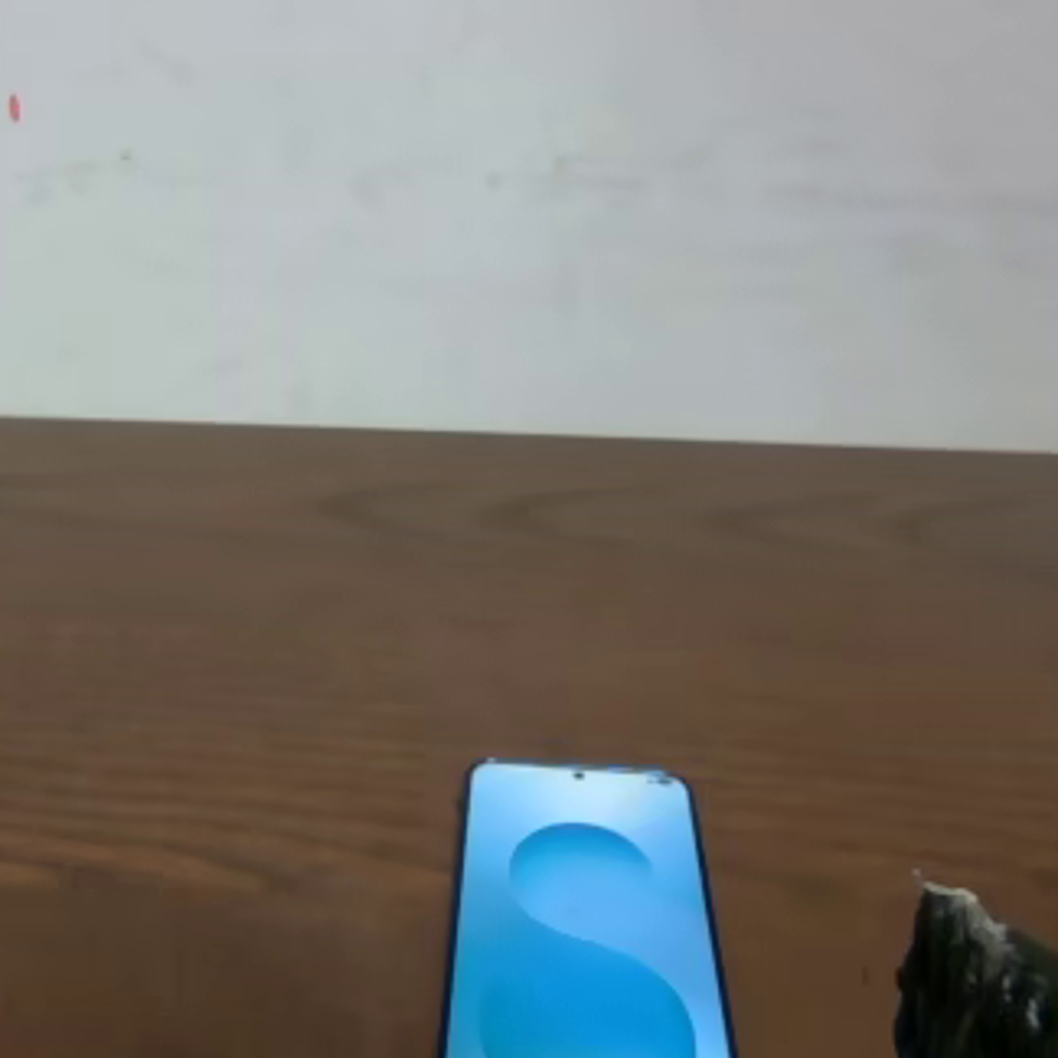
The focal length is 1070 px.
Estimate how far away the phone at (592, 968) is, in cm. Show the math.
Actual size: about 7.4 cm
Edges: (448, 968), (720, 968)
Size in pixels = 720 - 448 = 272 px
Depth = focal length * actual size / size in pixels = 1070 * 7.4 / 272 = 29.1 cm
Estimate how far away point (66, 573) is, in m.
0.47
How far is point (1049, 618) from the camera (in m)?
0.47
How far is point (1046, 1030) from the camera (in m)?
0.08
